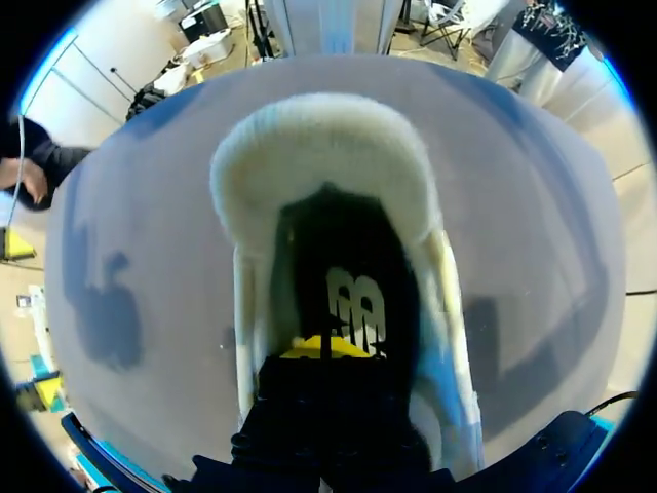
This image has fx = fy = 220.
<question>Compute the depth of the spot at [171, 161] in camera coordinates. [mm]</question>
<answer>Maybe 169 millimeters.</answer>
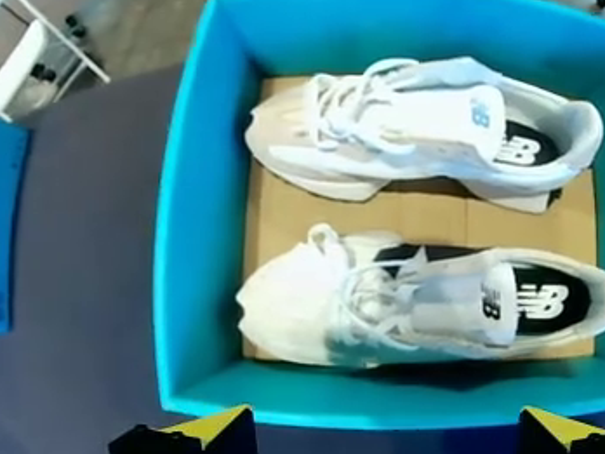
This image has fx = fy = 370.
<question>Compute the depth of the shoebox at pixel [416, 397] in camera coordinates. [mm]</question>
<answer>Maybe 207 millimeters.</answer>
